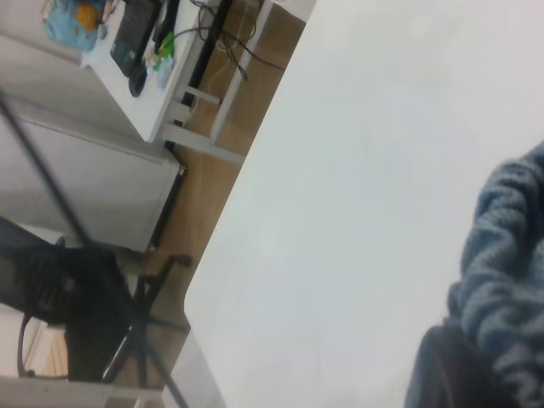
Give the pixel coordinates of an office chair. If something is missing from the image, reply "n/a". column 72, row 308
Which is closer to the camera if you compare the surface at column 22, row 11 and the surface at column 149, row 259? The surface at column 22, row 11.
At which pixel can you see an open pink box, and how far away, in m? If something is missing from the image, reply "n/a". n/a
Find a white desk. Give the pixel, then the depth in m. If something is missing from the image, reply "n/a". column 147, row 66, 1.83 meters
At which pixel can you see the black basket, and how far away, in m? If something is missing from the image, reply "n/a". n/a
